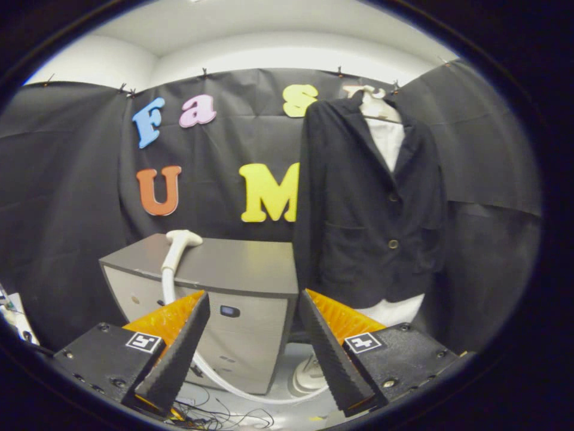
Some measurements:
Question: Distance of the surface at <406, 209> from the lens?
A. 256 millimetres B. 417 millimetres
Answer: B. 417 millimetres

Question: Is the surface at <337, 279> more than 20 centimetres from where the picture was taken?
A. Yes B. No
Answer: A. Yes

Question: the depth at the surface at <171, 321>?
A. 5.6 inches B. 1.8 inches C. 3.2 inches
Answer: C. 3.2 inches

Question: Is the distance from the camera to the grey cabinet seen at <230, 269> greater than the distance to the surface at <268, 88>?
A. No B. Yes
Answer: A. No

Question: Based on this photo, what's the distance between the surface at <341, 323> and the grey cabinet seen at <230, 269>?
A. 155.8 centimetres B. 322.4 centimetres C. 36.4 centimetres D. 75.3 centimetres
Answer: C. 36.4 centimetres

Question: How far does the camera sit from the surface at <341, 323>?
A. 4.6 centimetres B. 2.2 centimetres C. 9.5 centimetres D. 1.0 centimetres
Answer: C. 9.5 centimetres

